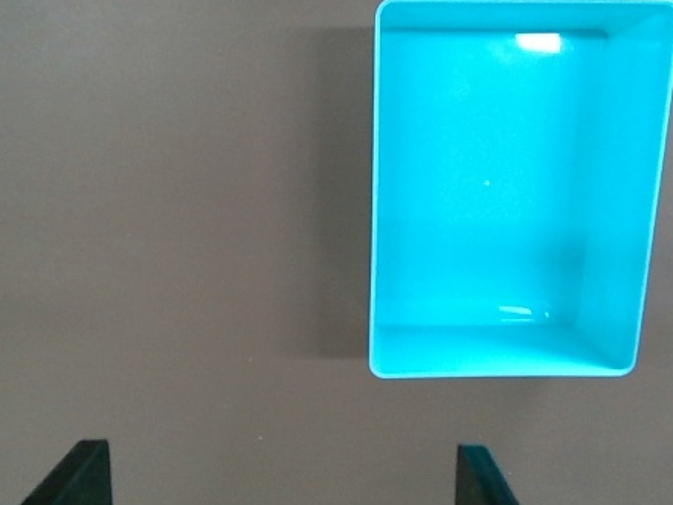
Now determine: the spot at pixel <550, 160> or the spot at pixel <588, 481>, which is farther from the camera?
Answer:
The spot at pixel <588, 481>
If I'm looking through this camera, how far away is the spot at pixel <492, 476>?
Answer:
Approximately 5.1 in
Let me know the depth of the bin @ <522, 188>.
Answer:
Approximately 23.4 in
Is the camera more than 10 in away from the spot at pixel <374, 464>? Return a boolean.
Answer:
True
